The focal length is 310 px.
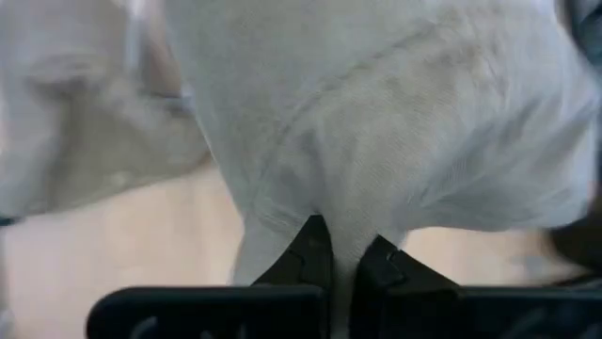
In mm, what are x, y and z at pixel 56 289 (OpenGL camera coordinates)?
(-241, -117, -294)

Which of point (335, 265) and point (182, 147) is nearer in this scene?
point (335, 265)

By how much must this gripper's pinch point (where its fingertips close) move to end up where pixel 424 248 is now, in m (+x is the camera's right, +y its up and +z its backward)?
(0.142, -0.078, -0.267)

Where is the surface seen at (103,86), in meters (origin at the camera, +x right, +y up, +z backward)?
(-0.176, 0.075, -0.267)

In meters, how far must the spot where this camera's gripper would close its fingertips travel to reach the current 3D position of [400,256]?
0.040

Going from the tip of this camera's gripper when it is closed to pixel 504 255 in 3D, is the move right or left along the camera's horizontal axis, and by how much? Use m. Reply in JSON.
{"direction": "right", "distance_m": 0.258}

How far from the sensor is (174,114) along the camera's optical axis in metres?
0.289

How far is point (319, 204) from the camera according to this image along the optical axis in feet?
0.317

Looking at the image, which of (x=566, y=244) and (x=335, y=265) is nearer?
(x=335, y=265)

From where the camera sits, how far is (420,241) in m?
0.376

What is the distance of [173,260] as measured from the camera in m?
0.313

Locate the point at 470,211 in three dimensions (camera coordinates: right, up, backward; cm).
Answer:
(7.9, -1.9, -14.2)

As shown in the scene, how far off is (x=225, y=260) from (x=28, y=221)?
19.4 centimetres

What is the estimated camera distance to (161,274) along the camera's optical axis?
0.310 metres

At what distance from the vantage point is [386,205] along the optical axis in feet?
0.283

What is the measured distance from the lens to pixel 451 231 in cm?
38.6

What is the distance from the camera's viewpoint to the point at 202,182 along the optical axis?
32.3cm

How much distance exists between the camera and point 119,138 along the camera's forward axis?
11.19 inches

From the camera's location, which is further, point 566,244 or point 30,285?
point 566,244

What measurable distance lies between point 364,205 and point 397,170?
1.5 centimetres

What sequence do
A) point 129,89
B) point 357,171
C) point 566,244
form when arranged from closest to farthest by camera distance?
point 357,171 → point 129,89 → point 566,244

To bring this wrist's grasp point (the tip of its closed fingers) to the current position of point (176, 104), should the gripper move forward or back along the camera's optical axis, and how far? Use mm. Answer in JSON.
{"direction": "forward", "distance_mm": 183}

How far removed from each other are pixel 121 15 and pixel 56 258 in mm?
256

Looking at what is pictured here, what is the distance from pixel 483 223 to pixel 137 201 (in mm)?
308

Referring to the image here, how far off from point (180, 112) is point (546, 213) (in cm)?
29.0

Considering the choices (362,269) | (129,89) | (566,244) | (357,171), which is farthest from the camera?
(566,244)

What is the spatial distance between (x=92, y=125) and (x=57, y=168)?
48 mm
